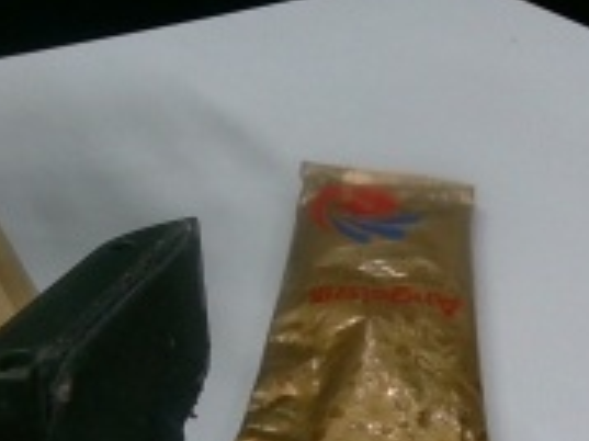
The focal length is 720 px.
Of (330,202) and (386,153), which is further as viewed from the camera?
(386,153)

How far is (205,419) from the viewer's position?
29.3cm

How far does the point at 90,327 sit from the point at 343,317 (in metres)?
0.229

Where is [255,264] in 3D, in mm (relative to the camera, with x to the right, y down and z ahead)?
(-18, 22, 370)

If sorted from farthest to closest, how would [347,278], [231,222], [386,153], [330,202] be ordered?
[386,153], [231,222], [330,202], [347,278]

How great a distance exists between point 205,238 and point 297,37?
27.7 centimetres

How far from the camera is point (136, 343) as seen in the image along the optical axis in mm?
81

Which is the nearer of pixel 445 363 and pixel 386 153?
pixel 445 363

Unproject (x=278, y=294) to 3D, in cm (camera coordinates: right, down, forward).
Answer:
(-0.6, 3.6, 35.0)

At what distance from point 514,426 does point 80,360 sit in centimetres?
24.1

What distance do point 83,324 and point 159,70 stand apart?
513 mm

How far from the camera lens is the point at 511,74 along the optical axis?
53.9 centimetres

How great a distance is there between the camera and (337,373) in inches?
10.89

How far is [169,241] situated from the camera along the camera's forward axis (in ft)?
0.299

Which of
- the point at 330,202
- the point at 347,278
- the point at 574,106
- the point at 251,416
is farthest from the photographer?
the point at 574,106

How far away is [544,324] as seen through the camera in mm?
319

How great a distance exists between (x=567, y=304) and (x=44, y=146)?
13.07 inches

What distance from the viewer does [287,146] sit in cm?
46.4

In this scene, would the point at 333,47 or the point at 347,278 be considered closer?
the point at 347,278

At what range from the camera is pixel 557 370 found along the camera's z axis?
296 millimetres

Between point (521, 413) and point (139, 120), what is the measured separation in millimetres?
327

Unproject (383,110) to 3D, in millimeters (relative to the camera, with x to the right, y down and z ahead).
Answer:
(63, -77, 500)

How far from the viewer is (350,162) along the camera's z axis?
1.461 ft
